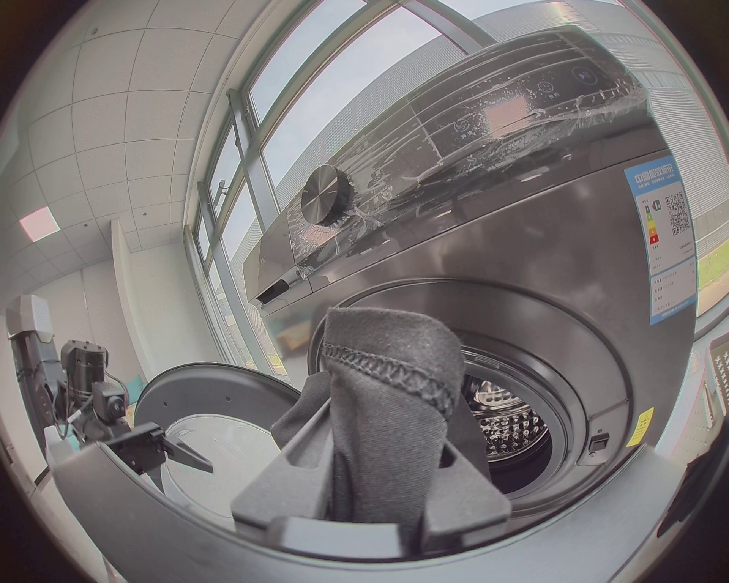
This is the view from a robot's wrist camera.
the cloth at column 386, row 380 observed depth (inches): 2.2
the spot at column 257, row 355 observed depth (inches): 89.1
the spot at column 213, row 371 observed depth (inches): 10.3
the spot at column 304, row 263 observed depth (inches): 8.9
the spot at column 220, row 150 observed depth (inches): 64.6
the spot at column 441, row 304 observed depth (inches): 6.3
